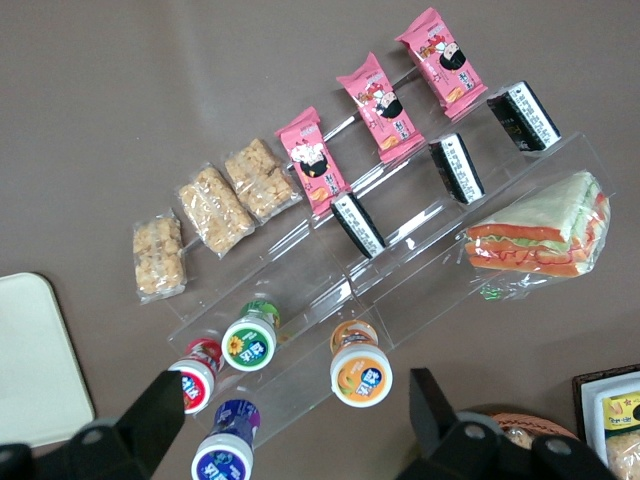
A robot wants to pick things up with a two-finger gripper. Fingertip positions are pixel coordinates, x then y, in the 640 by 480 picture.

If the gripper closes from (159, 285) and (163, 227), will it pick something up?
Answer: No

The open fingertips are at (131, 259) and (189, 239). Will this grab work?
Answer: Yes

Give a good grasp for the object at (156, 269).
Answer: [[133, 263], [190, 249]]

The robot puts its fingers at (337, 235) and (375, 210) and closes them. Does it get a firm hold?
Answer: Yes

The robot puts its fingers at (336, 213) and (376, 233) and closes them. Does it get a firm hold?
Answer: No

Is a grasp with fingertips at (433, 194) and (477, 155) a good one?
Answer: Yes

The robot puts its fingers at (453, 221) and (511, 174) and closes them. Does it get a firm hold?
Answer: No

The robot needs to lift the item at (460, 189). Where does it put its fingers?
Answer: [[437, 189], [473, 162]]

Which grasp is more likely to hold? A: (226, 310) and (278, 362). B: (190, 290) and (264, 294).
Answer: A

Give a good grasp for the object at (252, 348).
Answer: [[223, 321], [284, 349]]

